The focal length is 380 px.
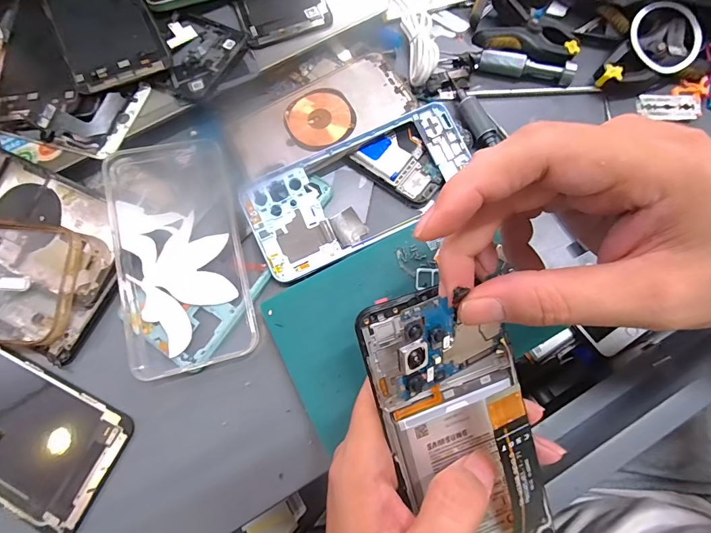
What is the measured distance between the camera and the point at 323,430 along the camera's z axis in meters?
0.222

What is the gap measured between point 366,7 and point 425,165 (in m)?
0.154

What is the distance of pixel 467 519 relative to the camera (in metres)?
0.152

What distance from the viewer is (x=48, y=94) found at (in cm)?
28.7

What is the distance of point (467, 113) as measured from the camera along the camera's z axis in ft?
0.964

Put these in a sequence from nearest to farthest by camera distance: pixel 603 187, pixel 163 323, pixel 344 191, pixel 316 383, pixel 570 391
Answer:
pixel 603 187 < pixel 316 383 < pixel 163 323 < pixel 344 191 < pixel 570 391

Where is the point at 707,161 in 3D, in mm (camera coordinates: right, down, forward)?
(114, -34, 124)

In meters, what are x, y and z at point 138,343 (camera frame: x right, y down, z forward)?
(-0.143, 0.051, 0.251)

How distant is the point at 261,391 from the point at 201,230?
120mm

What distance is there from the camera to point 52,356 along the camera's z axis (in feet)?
0.841

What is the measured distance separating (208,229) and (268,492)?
0.576 ft

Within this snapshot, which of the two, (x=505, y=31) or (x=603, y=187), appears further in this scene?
(x=505, y=31)

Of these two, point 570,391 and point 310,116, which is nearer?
point 310,116

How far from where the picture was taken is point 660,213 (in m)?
0.130

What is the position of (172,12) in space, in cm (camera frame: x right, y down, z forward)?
(-15.1, -21.0, 31.5)

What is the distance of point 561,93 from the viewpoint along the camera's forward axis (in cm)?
30.9

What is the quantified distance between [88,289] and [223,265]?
0.319ft

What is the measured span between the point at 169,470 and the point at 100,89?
0.908 ft

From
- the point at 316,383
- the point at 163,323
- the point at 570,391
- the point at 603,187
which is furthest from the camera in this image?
the point at 570,391

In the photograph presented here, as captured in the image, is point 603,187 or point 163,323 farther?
point 163,323

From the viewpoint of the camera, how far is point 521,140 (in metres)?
0.131

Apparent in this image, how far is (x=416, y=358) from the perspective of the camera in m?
0.160

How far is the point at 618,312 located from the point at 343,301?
5.88 inches
